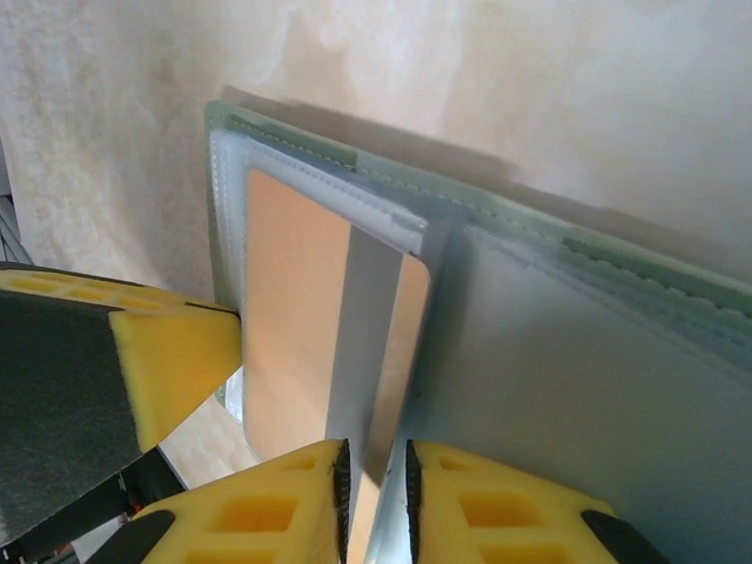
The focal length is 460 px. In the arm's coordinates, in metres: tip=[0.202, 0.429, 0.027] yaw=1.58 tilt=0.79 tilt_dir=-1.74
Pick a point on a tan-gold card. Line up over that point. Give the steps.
Tan-gold card: pixel (294, 317)
Spot straight below the gripper: (380, 460)
Gap right in the image ≈ -0.029 m
Gap up in the image ≈ 0.022 m
Image right, in the arm's axes = (cos(yaw), sin(yaw)) = (cos(1.58), sin(1.58)) = (-0.009, 1.000)
Image up, in the arm's axes = (-sin(yaw), cos(yaw)) = (-1.000, -0.009)
Move = gap right × image right + gap up × image up = -0.029 × (-0.009, 1.000) + 0.022 × (-1.000, -0.009) = (-0.022, -0.029) m
New position = tip + move = (0.202, 0.429) + (-0.022, -0.029) = (0.180, 0.400) m
Length of the move = √((-0.022)² + (-0.029)²) = 0.036 m
Already lined up (within 0.02 m)? 0.036 ≥ 0.02, so no
